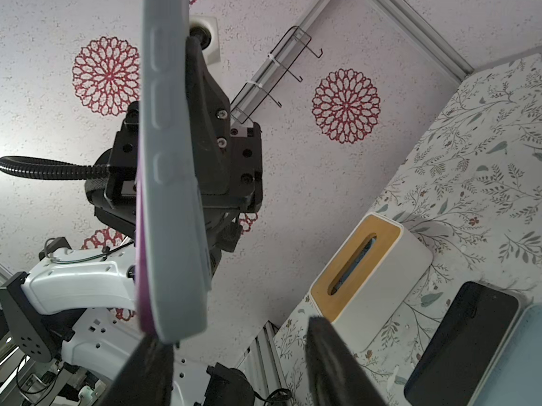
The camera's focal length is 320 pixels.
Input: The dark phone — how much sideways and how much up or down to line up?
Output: 9.3 inches to the right, 9.2 inches down
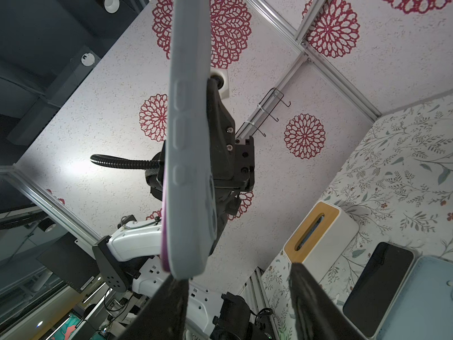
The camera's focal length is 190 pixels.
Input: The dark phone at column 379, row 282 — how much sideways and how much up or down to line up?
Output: 9.5 inches to the right, 9.0 inches down
